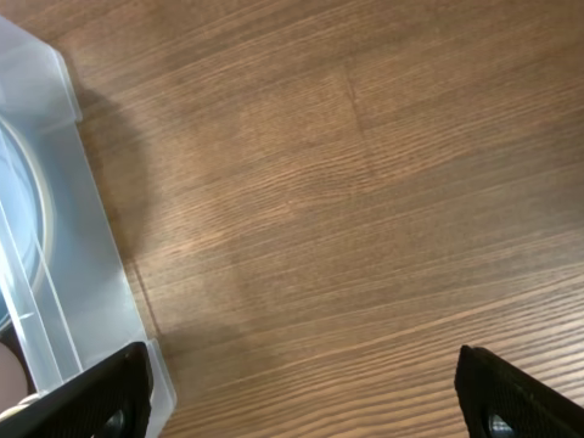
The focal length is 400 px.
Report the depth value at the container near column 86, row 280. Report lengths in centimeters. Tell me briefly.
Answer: Estimated at 31 centimetres.
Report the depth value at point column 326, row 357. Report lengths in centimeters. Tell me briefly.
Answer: Estimated at 33 centimetres.
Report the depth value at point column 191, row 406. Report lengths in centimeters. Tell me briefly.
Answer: Estimated at 36 centimetres.
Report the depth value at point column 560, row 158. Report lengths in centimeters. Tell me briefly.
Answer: Estimated at 29 centimetres.
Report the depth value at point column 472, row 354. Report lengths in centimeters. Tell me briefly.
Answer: Estimated at 9 centimetres.
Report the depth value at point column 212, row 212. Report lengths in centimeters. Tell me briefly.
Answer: Estimated at 34 centimetres.
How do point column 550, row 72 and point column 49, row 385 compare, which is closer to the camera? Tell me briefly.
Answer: Point column 49, row 385, I think.
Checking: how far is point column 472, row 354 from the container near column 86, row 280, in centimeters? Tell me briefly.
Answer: Somewhere around 30 centimetres.
